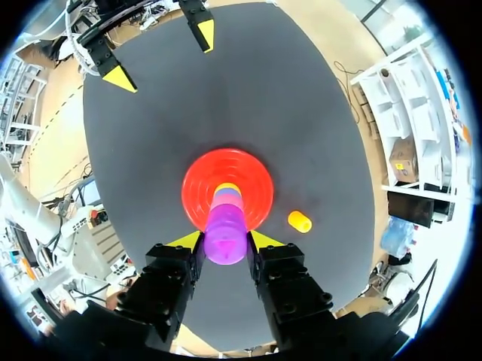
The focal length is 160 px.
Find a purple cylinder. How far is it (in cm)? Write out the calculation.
Location: (227, 231)
Edge pixels: (205, 234), (246, 234)
Apparent size = 246 - 205 = 41 px
Physical size ~ 2.9 cm
Distance from the camera = focal length * physical size / apparent size = 160 * 2.9 / 41 = 11.3 cm
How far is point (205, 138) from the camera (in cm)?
29.0
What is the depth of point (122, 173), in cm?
29.1
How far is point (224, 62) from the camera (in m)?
0.277
